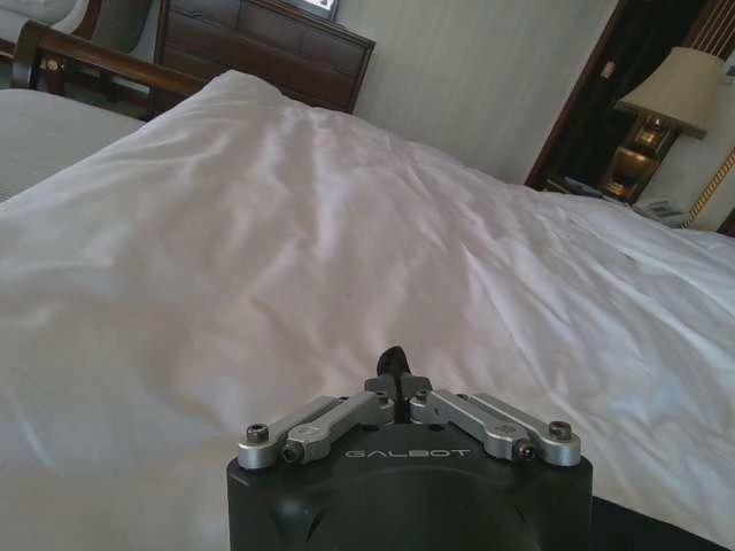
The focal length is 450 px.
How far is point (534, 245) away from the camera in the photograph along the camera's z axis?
81.4cm

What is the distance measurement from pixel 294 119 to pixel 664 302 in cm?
85.0

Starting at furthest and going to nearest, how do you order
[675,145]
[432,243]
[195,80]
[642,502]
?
1. [675,145]
2. [195,80]
3. [432,243]
4. [642,502]

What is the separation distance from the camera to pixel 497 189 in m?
1.30

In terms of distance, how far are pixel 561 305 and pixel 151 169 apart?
19.80 inches

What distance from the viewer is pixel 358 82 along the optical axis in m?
2.70

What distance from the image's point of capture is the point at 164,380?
250 mm

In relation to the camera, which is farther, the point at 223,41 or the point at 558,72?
the point at 558,72

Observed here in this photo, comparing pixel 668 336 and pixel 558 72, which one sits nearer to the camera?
pixel 668 336

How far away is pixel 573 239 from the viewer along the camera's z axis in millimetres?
1046

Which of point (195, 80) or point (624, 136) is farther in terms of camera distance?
point (624, 136)

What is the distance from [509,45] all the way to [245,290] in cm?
342.2

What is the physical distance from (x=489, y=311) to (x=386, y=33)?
3035 millimetres

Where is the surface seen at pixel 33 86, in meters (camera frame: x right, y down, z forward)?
(-0.898, -0.521, 1.199)

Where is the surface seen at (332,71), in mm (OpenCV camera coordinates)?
(-222, -1232, 2648)

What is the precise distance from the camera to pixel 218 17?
2442mm

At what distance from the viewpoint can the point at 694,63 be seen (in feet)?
6.65

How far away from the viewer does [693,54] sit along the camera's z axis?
203.2 centimetres

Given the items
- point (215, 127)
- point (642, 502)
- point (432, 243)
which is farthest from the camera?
point (215, 127)

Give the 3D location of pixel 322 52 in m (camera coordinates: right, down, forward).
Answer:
(-0.277, -1.319, 2.591)

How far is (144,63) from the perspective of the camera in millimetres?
1259

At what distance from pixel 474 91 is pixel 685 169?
153.3cm

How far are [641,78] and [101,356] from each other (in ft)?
12.48
